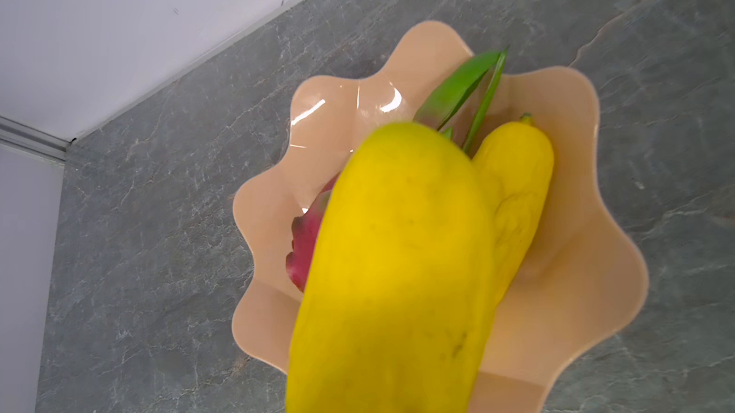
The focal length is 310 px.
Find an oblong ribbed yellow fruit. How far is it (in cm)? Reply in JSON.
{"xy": [386, 209], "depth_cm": 6.0}
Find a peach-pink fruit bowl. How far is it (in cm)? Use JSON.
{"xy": [576, 294], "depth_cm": 15.9}
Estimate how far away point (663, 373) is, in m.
0.176
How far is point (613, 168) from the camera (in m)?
0.202
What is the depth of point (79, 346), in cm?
44.1
